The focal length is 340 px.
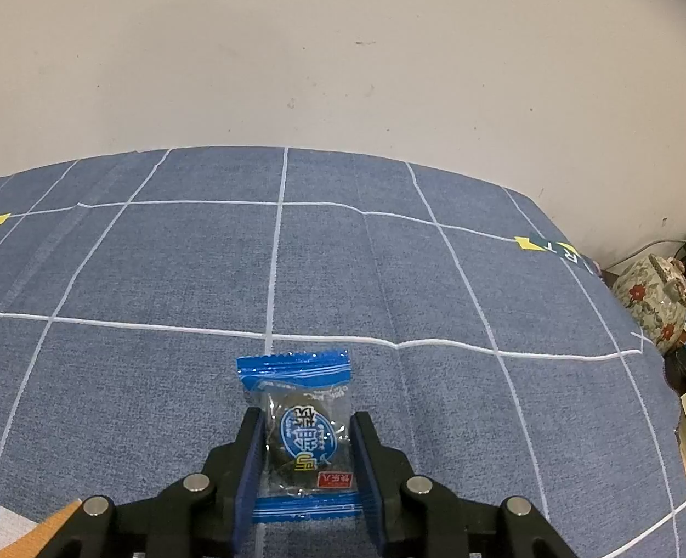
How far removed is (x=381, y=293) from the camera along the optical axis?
0.19 metres

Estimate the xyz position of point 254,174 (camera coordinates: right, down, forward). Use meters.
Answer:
(-0.075, -0.093, 0.279)

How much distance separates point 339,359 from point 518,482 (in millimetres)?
98

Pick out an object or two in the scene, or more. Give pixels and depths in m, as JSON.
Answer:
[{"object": "blue seaweed packet", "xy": [298, 434], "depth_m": 0.097}]

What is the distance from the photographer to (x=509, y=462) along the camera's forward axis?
0.394 feet

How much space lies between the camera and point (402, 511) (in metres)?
0.06

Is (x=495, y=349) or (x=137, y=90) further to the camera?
(x=137, y=90)

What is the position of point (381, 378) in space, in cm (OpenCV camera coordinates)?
(1.8, 4.3, 14.4)

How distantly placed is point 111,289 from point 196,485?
14.0 centimetres

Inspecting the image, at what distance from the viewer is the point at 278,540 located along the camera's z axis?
0.279 ft

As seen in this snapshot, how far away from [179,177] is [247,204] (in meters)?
0.08

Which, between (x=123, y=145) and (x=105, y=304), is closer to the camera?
(x=105, y=304)

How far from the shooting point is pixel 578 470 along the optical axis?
4.69 inches

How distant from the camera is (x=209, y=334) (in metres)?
0.15

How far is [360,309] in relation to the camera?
174 millimetres

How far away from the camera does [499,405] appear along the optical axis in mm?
143

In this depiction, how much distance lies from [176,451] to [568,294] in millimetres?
283

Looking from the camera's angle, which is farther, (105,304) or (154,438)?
(105,304)
